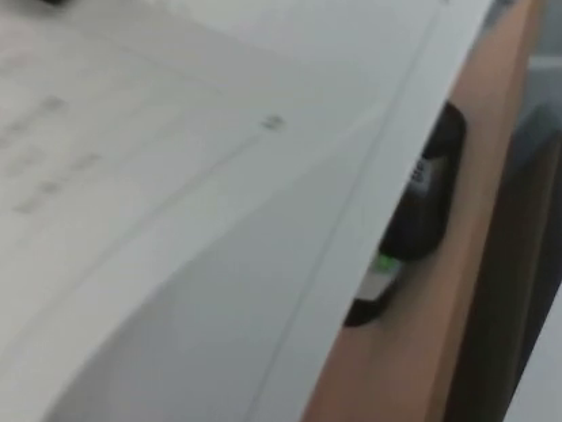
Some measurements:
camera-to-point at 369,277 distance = 0.204 m.
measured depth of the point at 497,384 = 0.186 m.
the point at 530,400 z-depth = 0.182 m.
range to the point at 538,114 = 0.208 m.
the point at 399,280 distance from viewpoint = 0.202 m.
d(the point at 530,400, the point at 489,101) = 0.079 m.
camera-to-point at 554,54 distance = 0.213 m.
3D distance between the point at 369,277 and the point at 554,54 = 0.076 m.
